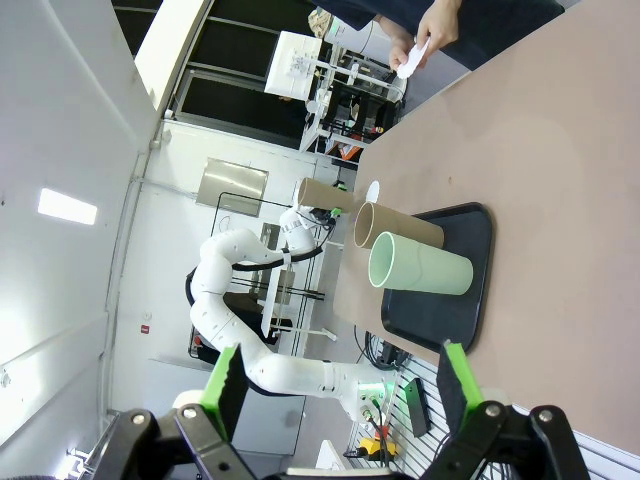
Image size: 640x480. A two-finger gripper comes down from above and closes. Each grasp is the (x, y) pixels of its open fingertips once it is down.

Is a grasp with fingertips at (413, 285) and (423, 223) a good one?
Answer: No

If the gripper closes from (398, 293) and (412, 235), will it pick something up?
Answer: Yes

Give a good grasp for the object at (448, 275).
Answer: [[397, 293], [411, 235]]

